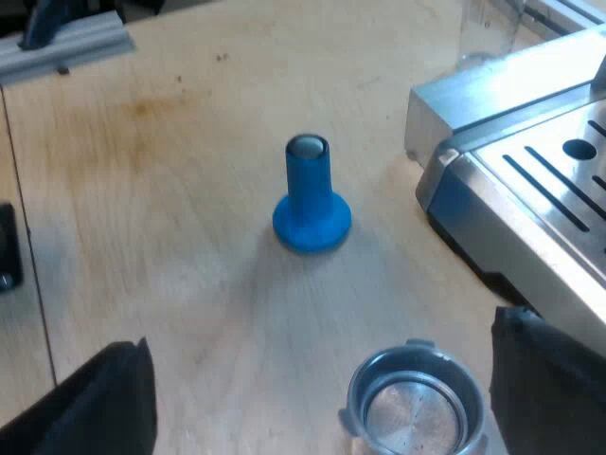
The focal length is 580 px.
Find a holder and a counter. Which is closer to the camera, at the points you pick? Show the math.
Holder: at (415, 397), depth ≈ 28.0 cm
Counter: at (170, 237), depth ≈ 37.8 cm
Depths: 28.0 < 37.8
Closer: holder
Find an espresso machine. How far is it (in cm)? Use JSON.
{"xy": [530, 209], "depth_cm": 30.5}
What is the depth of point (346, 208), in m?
0.370
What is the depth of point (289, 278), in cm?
35.2
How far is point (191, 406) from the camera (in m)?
0.299
